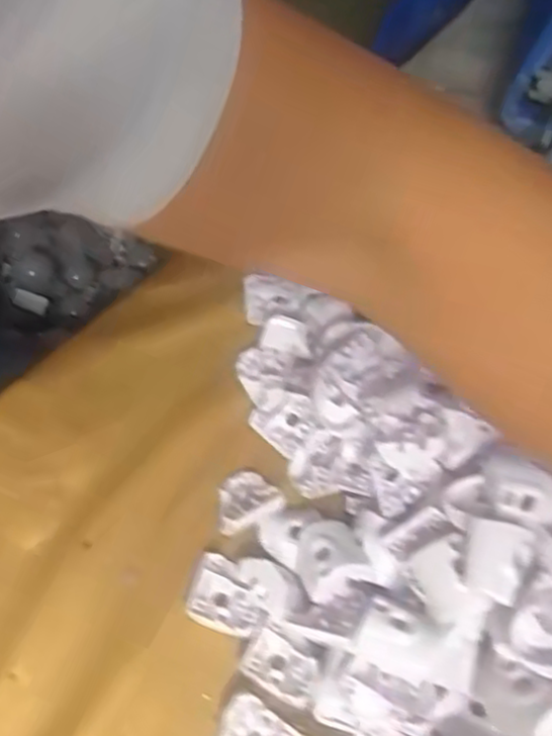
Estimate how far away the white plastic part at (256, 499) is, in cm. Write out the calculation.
Edge pixels: (218, 502), (286, 502)
Real size ≈ 3.3 cm
Size in the image = 286 − 218 = 68 px
Focal length ≈ 710 px
Distance = focal length × real size ÷ size in the image = 710 × 3.3 ÷ 68 = 34.5 cm
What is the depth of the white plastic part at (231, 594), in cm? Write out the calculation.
Edge pixels: (189, 586), (268, 615)
Real size ≈ 3.8 cm
Size in the image = √((268 − 189)² + (615 − 586)²) = 84 px
Distance = focal length × real size ÷ size in the image = 710 × 3.8 ÷ 84 = 32.1 cm
